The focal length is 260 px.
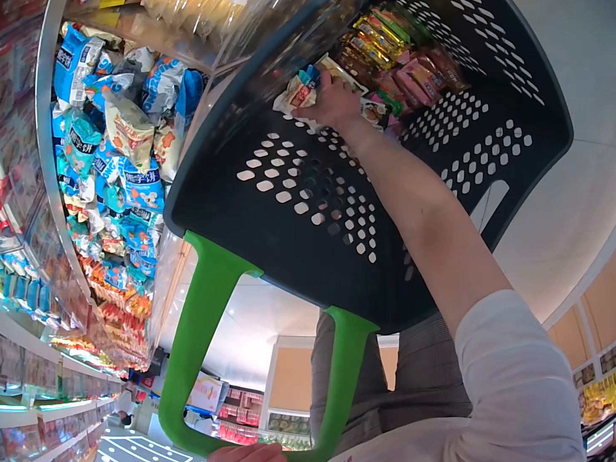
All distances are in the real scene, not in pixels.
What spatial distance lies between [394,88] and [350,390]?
644 millimetres

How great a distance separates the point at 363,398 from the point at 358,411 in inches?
1.13

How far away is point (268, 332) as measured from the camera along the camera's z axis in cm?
202.1

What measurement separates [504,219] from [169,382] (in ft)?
1.51

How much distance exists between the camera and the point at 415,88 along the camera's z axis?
0.54m

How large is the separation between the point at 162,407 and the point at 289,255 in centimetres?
24.2

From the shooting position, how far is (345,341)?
331mm

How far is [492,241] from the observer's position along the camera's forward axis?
0.30 metres

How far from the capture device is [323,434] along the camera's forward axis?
0.26 metres

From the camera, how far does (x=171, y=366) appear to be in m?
0.20

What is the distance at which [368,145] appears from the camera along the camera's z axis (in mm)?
342

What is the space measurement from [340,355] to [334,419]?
94 millimetres

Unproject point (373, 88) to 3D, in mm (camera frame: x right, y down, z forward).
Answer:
(146, -326, 512)

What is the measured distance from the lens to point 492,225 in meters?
0.31

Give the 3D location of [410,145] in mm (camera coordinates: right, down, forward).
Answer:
(250, -209, 573)

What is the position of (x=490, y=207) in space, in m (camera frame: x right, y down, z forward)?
(0.276, -0.037, 0.319)

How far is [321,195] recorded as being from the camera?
0.42 meters
